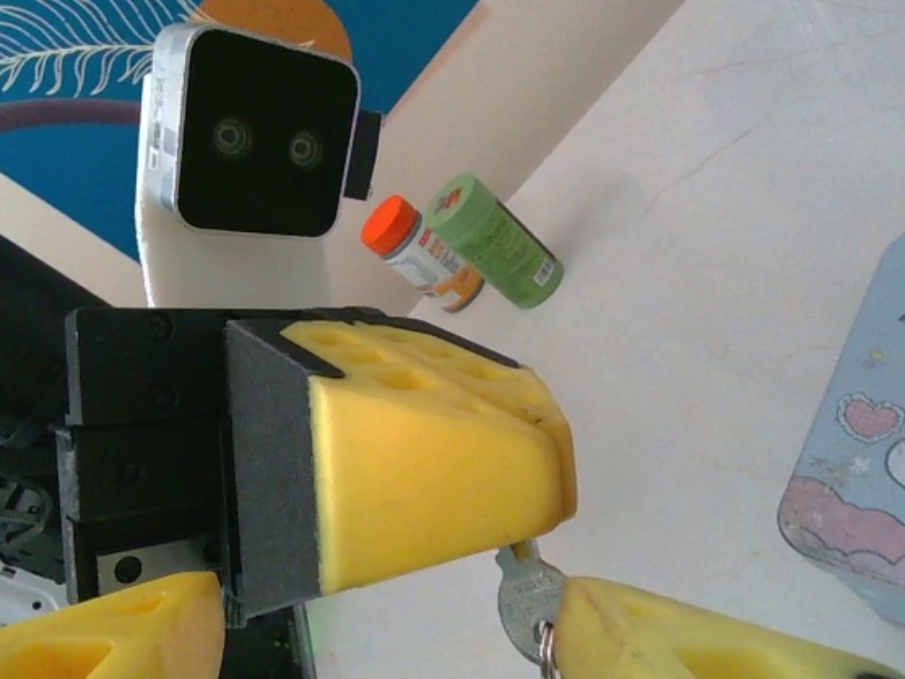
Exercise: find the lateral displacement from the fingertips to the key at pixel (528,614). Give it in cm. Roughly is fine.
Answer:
It's 2 cm to the right.
